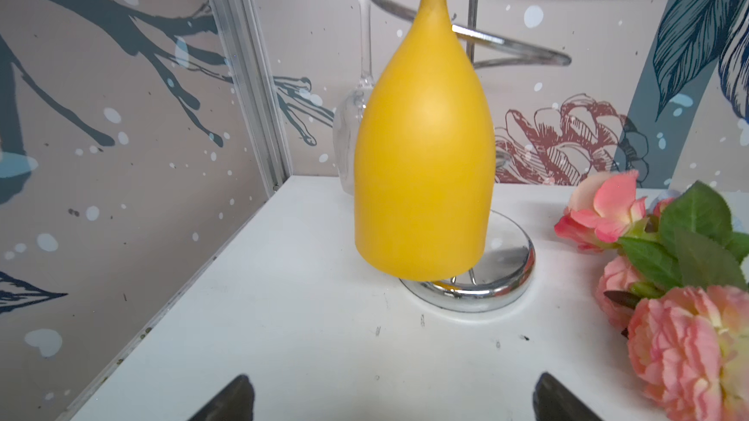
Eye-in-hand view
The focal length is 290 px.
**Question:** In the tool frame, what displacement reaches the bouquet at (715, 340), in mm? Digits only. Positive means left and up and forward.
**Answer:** [-176, -37, 50]

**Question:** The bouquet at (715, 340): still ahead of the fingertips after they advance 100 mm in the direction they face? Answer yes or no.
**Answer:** no

